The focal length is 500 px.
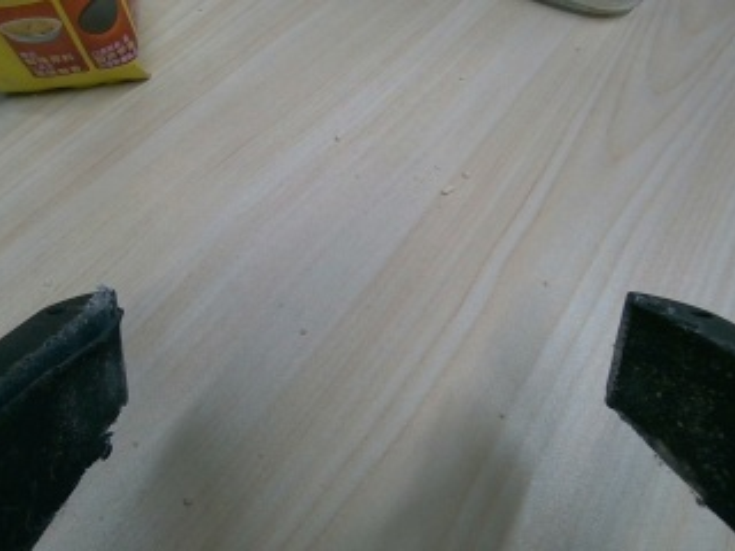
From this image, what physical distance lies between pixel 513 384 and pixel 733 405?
0.195ft

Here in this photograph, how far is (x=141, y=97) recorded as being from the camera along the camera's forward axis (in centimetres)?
15.5

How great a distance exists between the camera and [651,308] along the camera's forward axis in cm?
7.8

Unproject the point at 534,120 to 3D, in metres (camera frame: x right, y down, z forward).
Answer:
(0.055, -0.051, 0.170)

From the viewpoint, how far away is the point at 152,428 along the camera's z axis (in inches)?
4.26

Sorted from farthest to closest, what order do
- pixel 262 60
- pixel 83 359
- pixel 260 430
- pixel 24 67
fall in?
pixel 262 60
pixel 24 67
pixel 260 430
pixel 83 359

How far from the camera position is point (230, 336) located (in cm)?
12.1

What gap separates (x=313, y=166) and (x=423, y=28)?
0.259 feet

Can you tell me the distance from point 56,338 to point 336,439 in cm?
6.6

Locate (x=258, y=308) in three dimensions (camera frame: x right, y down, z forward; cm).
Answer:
(-2.8, 0.9, 12.5)

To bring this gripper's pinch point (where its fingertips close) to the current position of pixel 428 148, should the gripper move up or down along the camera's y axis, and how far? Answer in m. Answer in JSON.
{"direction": "up", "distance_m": 0.046}

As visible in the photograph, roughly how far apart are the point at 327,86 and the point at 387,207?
0.053 m

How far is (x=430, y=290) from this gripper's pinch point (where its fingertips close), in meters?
0.027

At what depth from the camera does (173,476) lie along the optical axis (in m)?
0.104

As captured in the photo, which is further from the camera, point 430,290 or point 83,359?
point 430,290

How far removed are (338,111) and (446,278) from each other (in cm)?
6.7

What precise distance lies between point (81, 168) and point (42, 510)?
0.354 feet

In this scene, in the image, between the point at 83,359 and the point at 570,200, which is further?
the point at 570,200

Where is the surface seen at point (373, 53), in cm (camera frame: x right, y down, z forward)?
(0.2, -7.9, 17.7)

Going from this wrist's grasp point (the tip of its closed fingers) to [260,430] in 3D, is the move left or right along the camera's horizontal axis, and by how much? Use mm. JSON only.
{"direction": "left", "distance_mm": 24}

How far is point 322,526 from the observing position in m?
0.104

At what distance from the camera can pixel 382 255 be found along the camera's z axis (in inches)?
5.41

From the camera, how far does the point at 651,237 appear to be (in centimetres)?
15.2

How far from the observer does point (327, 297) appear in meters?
0.129

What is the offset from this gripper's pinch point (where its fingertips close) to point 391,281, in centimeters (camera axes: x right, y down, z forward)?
(0.7, -0.5, 2.1)

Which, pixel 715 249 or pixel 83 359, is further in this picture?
pixel 715 249

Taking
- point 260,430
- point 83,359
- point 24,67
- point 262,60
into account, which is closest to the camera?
point 83,359
